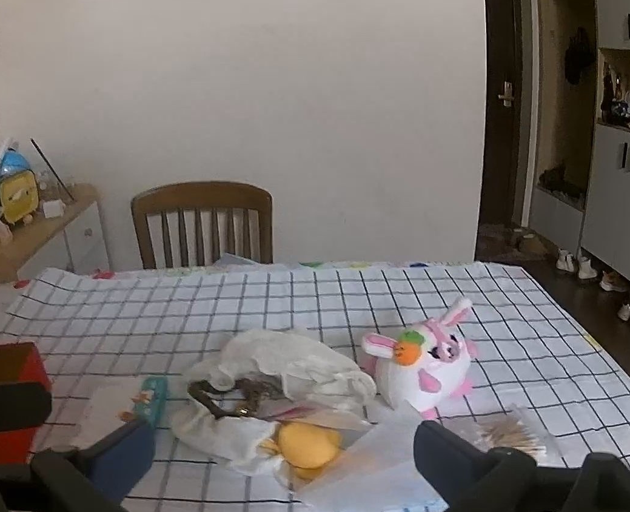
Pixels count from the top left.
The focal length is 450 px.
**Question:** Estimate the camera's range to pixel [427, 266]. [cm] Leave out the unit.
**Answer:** 78.3

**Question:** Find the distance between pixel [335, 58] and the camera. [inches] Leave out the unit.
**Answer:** 50.9

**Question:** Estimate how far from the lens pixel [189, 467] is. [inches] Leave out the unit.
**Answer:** 14.6

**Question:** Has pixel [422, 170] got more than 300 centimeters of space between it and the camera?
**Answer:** nope

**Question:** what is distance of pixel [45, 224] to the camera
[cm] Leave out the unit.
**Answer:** 106.0

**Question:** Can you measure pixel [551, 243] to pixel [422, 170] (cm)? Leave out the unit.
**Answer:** 188.0

